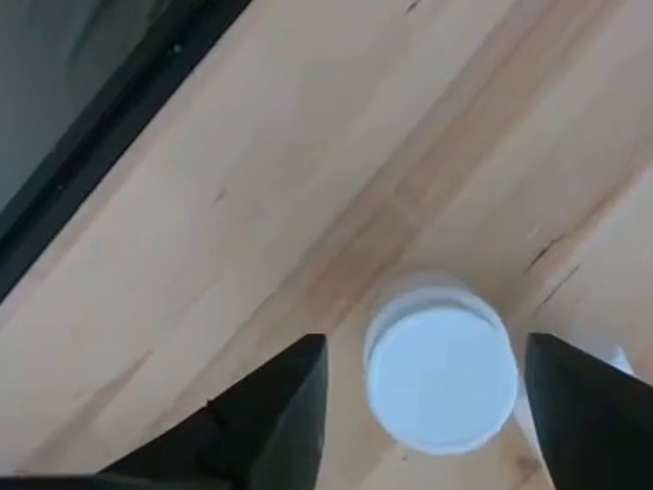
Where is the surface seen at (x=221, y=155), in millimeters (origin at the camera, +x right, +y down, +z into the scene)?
(-35, -31, 201)

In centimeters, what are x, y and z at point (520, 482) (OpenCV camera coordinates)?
(7.0, 8.6, 19.4)

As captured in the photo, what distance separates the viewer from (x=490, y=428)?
12.7cm

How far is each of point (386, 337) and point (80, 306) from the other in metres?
0.131

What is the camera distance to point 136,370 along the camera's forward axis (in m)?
0.210

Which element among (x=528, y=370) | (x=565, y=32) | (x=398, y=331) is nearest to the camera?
(x=528, y=370)

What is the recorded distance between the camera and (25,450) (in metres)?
0.217

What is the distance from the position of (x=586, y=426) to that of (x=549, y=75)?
14.2cm

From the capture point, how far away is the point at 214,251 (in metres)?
0.203

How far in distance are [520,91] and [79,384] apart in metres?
0.188

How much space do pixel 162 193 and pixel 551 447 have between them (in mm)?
157

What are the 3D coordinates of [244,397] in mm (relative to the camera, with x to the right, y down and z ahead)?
(-11, 21, 78)

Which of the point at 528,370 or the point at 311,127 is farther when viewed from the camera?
the point at 311,127

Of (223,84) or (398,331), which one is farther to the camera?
(223,84)

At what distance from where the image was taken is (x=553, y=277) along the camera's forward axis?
0.189 metres

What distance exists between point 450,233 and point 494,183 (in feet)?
0.075

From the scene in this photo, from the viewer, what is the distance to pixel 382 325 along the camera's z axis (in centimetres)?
13.6

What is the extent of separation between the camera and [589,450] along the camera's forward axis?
7.6 centimetres

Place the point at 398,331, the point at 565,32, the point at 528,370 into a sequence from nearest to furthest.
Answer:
the point at 528,370 → the point at 398,331 → the point at 565,32

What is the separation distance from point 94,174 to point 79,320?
5.2 centimetres

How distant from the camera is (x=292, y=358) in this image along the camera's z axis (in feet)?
0.306

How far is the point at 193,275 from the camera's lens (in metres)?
0.205

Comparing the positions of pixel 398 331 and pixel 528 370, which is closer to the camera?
pixel 528 370
